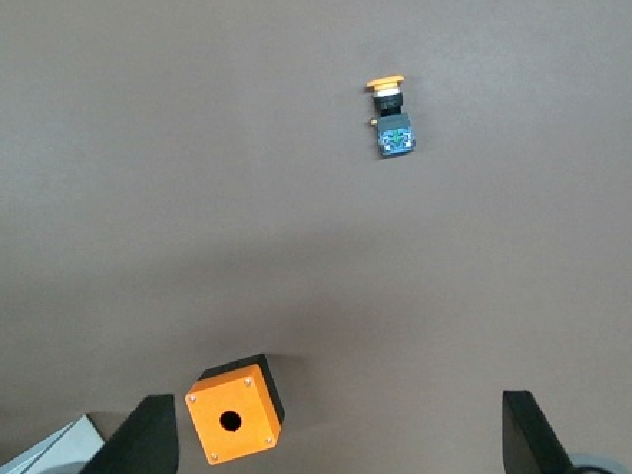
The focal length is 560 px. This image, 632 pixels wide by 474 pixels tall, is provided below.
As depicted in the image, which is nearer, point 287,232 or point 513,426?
point 513,426

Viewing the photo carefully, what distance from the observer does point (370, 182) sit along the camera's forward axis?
0.583 meters

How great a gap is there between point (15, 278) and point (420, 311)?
442mm

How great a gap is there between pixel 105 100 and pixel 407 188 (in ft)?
1.083

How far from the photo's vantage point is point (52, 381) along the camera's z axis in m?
0.656

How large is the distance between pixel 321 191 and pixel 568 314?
29.9 cm

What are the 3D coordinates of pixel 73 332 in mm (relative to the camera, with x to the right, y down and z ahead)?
(-263, 104, 644)

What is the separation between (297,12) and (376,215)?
8.89 inches

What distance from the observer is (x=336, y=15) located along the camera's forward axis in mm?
556

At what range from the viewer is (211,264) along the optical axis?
615mm

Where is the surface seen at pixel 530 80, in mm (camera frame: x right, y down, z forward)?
(223, -162, 546)

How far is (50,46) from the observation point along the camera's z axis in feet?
1.947

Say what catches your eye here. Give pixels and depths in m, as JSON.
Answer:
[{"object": "orange cube", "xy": [235, 408], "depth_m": 0.570}, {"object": "orange-yellow-capped button", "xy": [389, 118], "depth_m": 0.542}]

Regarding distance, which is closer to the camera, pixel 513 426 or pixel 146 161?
pixel 513 426

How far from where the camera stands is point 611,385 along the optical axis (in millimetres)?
592

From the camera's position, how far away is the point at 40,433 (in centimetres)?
66.7

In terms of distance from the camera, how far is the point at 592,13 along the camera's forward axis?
1.731ft

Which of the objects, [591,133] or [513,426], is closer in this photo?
[513,426]
